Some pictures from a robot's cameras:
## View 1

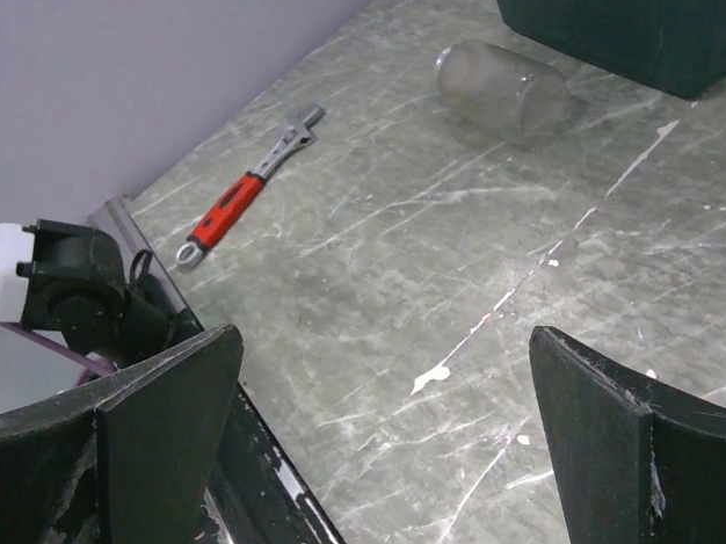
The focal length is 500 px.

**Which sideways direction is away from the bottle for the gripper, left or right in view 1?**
left

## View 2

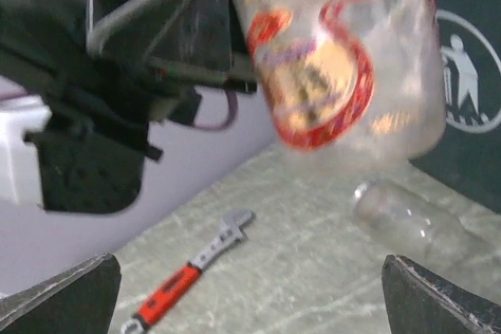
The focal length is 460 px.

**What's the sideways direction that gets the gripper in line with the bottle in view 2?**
right

